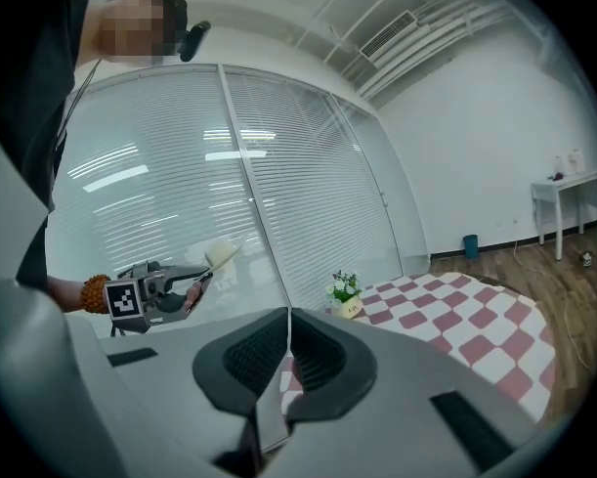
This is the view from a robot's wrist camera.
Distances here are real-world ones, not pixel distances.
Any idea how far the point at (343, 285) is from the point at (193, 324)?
56 centimeters

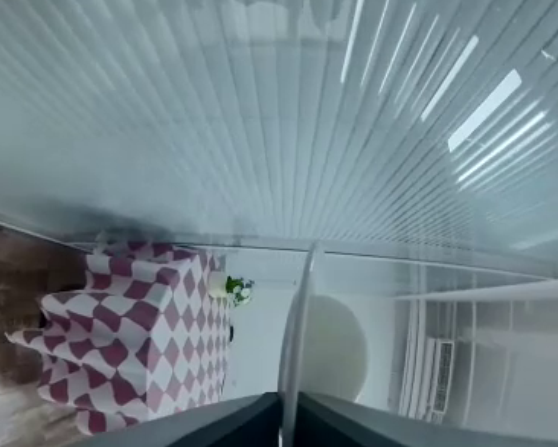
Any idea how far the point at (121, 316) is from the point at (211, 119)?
55 centimeters

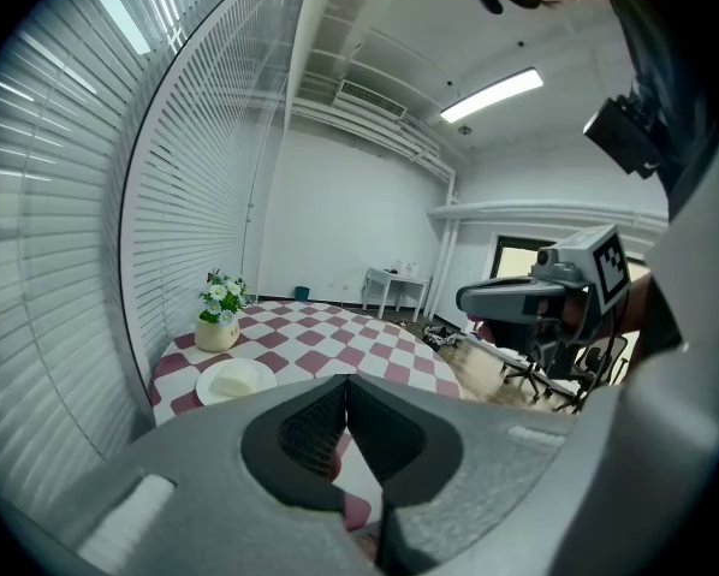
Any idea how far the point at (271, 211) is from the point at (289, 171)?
61 centimeters

